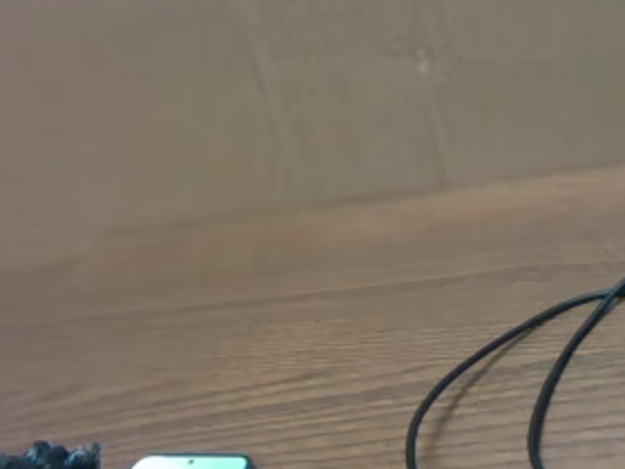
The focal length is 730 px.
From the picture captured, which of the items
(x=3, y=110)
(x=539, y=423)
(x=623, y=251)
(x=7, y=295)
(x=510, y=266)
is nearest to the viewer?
(x=539, y=423)

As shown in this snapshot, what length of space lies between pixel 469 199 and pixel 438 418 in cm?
26.9

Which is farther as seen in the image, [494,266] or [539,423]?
[494,266]

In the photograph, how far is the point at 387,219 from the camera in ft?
2.06

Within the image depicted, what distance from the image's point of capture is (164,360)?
53.1cm

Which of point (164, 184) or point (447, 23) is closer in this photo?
point (447, 23)

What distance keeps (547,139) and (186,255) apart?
0.34 m

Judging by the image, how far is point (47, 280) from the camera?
0.74m

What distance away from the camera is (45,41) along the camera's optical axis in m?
0.73

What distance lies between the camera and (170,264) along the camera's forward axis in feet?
2.23

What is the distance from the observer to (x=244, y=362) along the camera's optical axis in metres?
0.49

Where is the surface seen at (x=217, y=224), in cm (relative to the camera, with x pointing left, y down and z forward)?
(8.7, -1.0, 73.8)

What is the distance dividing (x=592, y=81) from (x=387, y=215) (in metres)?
0.21

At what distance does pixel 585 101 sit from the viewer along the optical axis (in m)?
0.57

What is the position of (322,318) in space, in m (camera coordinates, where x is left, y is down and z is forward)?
(-0.010, 0.058, 0.514)

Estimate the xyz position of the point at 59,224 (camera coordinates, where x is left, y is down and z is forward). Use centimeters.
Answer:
(26.1, -1.1, 83.3)

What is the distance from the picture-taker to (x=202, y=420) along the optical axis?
453 millimetres

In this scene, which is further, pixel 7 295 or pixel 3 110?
pixel 3 110

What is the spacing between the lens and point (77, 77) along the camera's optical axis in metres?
0.74

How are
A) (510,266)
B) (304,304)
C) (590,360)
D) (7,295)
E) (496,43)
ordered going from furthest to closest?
1. (7,295)
2. (496,43)
3. (304,304)
4. (510,266)
5. (590,360)

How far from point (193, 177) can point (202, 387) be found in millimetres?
305

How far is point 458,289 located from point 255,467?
0.586ft

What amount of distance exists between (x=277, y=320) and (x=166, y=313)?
108 mm
